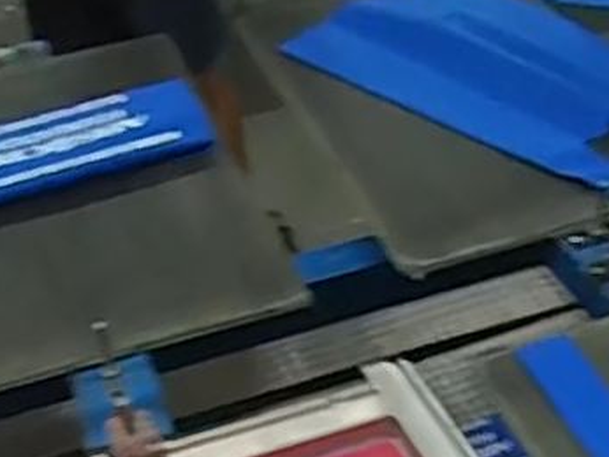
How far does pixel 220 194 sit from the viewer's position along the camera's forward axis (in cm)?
114.1

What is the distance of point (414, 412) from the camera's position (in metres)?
0.806

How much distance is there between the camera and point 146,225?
1126mm

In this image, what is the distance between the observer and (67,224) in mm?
1106

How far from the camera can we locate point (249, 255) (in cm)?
104.5

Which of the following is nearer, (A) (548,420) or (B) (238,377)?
(A) (548,420)

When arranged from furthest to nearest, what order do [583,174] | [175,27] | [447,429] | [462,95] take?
[175,27]
[462,95]
[583,174]
[447,429]

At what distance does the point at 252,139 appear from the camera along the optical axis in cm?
213.1

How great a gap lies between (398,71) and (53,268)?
50.5 centimetres

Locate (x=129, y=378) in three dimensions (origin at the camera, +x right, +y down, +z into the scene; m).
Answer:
(-0.161, 0.138, 0.911)

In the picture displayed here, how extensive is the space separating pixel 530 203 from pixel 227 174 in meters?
0.337

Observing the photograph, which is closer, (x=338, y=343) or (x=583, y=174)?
(x=583, y=174)

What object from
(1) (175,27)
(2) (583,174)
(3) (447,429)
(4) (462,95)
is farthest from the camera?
(1) (175,27)

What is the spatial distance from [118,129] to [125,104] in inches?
1.54

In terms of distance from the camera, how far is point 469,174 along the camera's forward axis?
3.822ft

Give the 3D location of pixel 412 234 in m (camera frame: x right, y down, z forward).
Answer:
(0.125, 0.007, 1.170)

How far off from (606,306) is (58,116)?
651 millimetres

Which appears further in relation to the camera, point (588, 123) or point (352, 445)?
point (588, 123)

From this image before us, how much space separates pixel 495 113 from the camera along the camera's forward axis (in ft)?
3.981

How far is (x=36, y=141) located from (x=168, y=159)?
156 mm

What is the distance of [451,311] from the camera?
1.882 meters

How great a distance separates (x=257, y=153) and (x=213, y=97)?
15.0cm

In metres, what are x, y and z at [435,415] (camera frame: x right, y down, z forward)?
(0.104, 0.149, 0.799)
